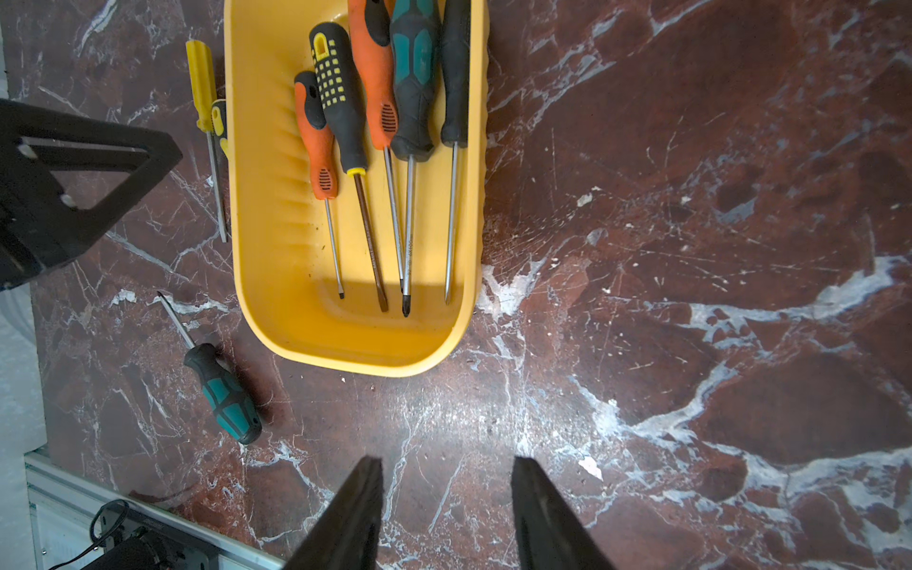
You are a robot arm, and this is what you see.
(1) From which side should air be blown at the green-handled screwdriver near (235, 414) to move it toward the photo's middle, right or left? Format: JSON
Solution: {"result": "left"}
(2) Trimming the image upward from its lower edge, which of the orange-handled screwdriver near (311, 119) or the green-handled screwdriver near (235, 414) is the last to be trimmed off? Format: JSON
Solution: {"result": "the orange-handled screwdriver"}
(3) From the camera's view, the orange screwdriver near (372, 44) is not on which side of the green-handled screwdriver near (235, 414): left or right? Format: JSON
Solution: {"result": "left"}
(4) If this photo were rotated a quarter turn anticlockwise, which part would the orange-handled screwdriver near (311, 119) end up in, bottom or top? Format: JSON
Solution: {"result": "bottom"}
